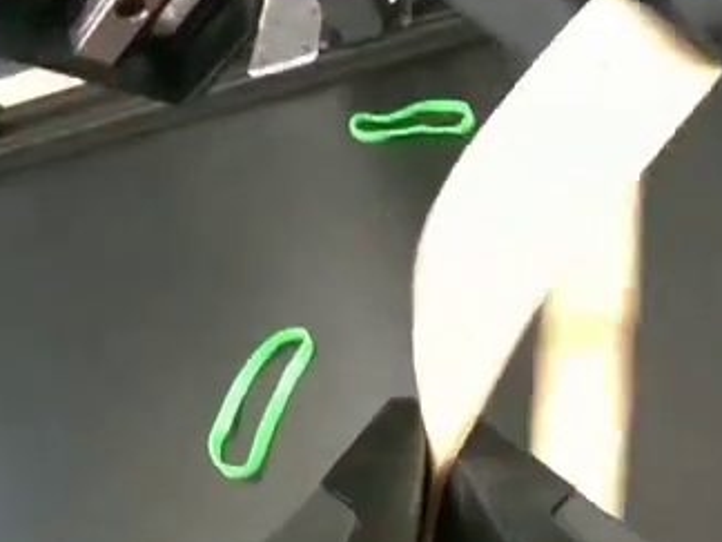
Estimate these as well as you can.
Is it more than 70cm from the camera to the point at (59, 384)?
no

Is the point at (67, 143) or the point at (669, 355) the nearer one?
The point at (669, 355) is closest.

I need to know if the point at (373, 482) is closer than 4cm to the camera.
no

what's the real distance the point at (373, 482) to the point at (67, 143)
~54.0cm

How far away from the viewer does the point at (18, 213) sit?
51.3cm.

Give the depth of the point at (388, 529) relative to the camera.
Approximately 6.4cm.

